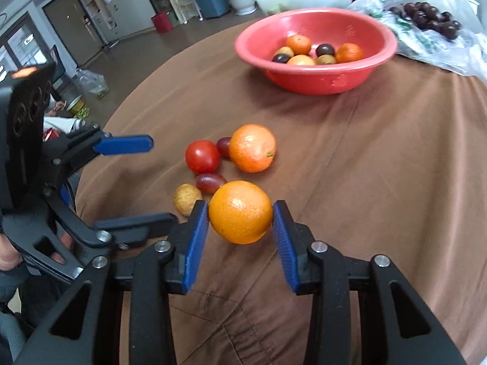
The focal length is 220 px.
the tangerine at 239,211 width estimate: 3.6 centimetres
farther of the red bowl at 336,26 and the tangerine at 239,211: the red bowl
